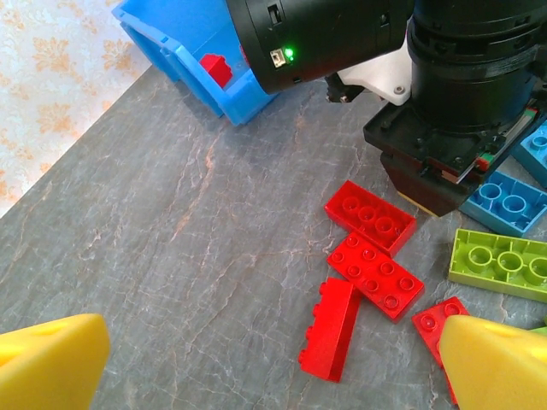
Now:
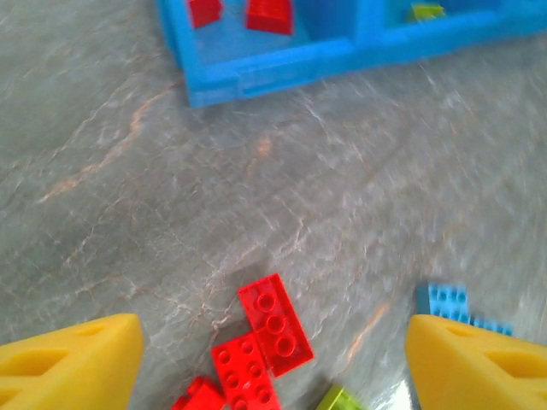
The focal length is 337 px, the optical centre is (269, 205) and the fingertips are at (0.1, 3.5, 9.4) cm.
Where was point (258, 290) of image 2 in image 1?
[340, 199]
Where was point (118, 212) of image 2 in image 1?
[222, 217]
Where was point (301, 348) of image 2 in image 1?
[399, 219]
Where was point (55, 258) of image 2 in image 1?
[195, 266]
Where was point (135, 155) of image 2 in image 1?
[217, 180]
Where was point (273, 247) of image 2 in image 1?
[342, 175]
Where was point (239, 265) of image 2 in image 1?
[323, 201]
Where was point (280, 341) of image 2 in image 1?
[378, 223]
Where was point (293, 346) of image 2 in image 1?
[391, 221]
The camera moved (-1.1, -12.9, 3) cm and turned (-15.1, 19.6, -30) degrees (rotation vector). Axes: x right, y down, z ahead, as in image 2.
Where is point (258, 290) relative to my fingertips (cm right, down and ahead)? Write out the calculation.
Same point in image 1: (340, 199)
Lens distortion: small
With the camera's turn undone = (340, 199) rotated by (15.1, -19.6, 30) degrees = (245, 119)
Parallax in y = 119 - 290 = -171 px
Pixels from centre = 119 - 205 = -86 px
Depth = (focal length × move down - pixels from centre × move ahead) / parallax = (337 × (-12.9) - (-86) × 3) / (-171) = (-4347.3 - (-258)) / (-171) = -4089.3 / (-171) = 23.9 cm
Right of the camera = (x - centre x) × depth / focal length = (258 - 269) × 23.9 / 337 = -0.8 cm
Down from the camera = (y - centre y) × depth / focal length = (290 - 205) × 23.9 / 337 = 6.0 cm
Offset = (right, down, depth) - fingertips = (-0.8, 6.0, 23.9) - (0.1, 3.5, 9.4) = (-0.9, 2.5, 14.5) cm
Is that point where the fingertips would close? no
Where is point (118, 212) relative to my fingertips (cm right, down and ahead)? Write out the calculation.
Same point in image 1: (222, 217)
Lens distortion: small
With the camera's turn undone = (222, 217) rotated by (15.1, -19.6, 30) degrees = (120, 64)
Parallax in y = 64 - 212 = -148 px
Pixels from centre = 64 - 205 = -141 px
Depth = (focal length × move down - pixels from centre × move ahead) / parallax = (337 × (-12.9) - (-141) × 3) / (-148) = (-4347.3 - (-423)) / (-148) = -3924.3 / (-148) = 26.5 cm
Right of the camera = (x - centre x) × depth / focal length = (118 - 269) × 26.5 / 337 = -11.9 cm
Down from the camera = (y - centre y) × depth / focal length = (212 - 205) × 26.5 / 337 = 0.6 cm
Offset = (right, down, depth) - fingertips = (-11.9, 0.6, 26.5) - (0.1, 3.5, 9.4) = (-12.0, -2.9, 17.1) cm
Is that point where the fingertips would close? no
